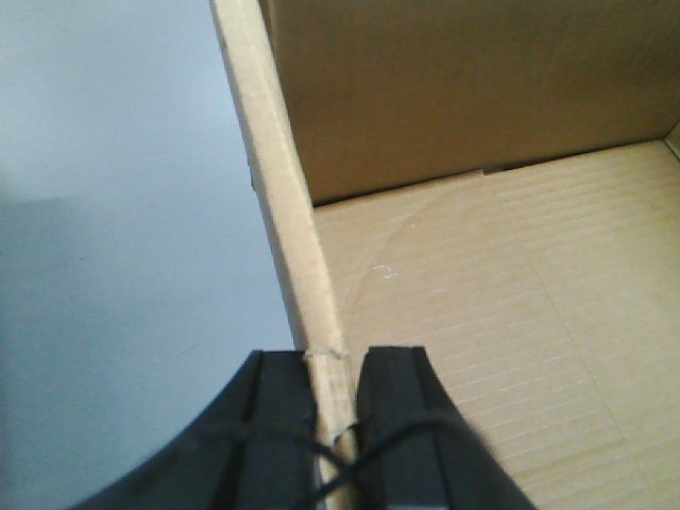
[request] Depth of pixel (x=262, y=46) from the viewer, in centimeters? Use a full sentence.
[reply] Measured from the camera, pixel (x=262, y=46) is 13.6 cm away.
[request] how far apart pixel (x=285, y=400) and pixel (x=576, y=115)
I need it in centimeters. Use a full sentence.
[reply] Going straight from pixel (x=285, y=400) to pixel (x=576, y=115) covers 31.2 cm.
[request] Please report the distance between the lens and pixel (x=541, y=276). I need it in centimeters. Use a full sentence.
[reply] Measured from the camera, pixel (x=541, y=276) is 32.5 cm away.
[request] Which sits further from the lens, pixel (x=576, y=115) or pixel (x=258, y=406)? Use a full sentence.
[reply] Between pixel (x=258, y=406) and pixel (x=576, y=115), the more distant from the lens is pixel (x=576, y=115).
[request] Depth reading at pixel (x=506, y=495), in centimeters? Use a full sentence.
[reply] Pixel (x=506, y=495) lies at roughly 6.9 cm from the camera.
[request] Depth reading at pixel (x=307, y=53), in centimeters? Use a full sentence.
[reply] The camera sees pixel (x=307, y=53) at a depth of 24.2 cm.
[request] Less than 5 cm from the camera: is that where pixel (x=285, y=400) is? Yes or no?
[reply] No
